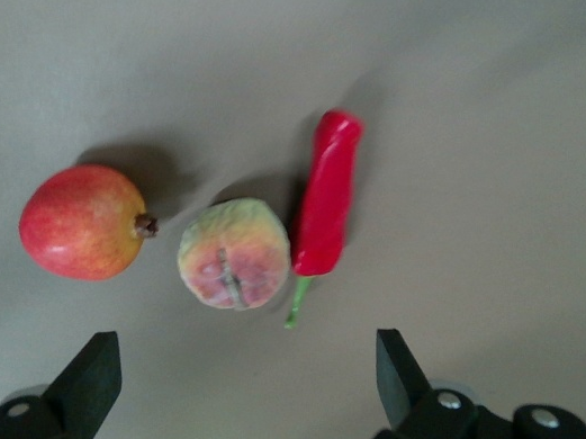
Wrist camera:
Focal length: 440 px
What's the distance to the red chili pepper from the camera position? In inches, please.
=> 11.9
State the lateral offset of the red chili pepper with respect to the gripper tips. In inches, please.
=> 1.6 to the right
